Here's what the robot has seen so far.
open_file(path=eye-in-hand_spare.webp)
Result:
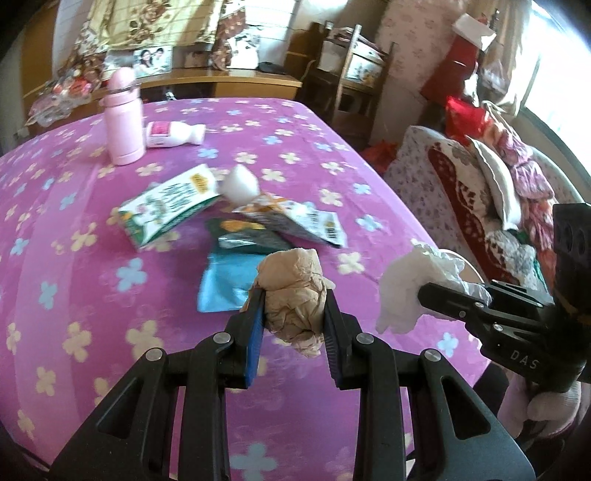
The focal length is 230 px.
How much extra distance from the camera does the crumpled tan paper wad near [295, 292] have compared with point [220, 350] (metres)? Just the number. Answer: 0.034
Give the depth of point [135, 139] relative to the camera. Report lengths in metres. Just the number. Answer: 0.284
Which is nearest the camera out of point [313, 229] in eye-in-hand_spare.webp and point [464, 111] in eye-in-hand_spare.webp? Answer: point [313, 229] in eye-in-hand_spare.webp
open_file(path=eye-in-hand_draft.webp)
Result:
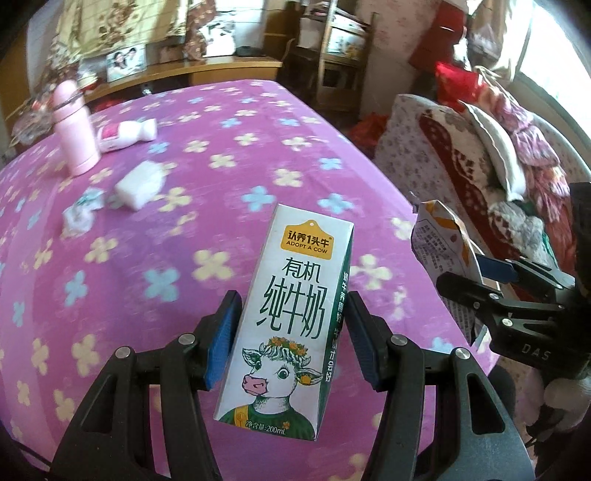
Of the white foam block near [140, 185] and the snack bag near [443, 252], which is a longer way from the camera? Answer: white foam block
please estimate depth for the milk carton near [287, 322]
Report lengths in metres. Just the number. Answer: 0.098
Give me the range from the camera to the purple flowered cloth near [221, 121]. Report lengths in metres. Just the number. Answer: 0.377
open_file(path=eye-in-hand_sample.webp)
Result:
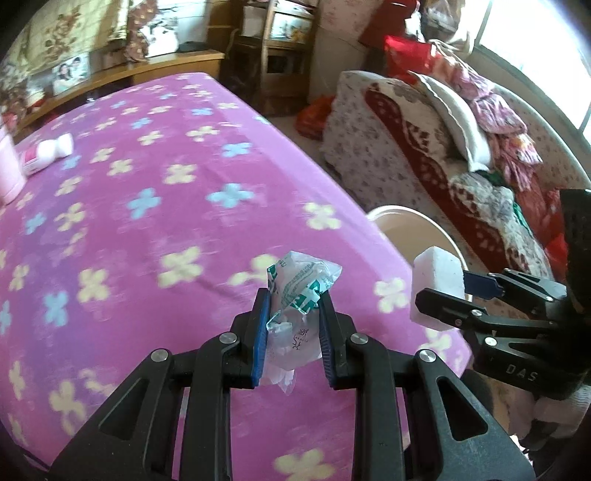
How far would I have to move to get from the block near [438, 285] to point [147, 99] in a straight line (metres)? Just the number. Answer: 0.594
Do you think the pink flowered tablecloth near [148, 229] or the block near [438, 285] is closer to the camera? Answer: block
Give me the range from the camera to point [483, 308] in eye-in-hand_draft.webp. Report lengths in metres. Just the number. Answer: 0.101
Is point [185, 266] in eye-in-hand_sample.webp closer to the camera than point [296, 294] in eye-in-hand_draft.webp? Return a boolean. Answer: false
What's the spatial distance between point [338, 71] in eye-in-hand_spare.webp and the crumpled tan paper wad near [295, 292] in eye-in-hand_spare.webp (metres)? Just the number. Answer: 1.510
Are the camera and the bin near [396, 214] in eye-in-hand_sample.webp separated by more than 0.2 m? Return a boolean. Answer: true
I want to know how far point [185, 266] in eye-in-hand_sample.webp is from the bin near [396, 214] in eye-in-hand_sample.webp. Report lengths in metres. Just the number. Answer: 0.396
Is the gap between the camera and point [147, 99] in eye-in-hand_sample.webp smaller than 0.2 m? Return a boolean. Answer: false
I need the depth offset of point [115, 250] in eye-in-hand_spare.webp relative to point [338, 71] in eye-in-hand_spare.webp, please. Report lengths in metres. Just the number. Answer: -0.908
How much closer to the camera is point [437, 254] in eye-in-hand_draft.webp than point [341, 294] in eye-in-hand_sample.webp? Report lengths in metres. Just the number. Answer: 0.049
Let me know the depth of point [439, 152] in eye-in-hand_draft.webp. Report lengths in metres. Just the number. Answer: 0.645
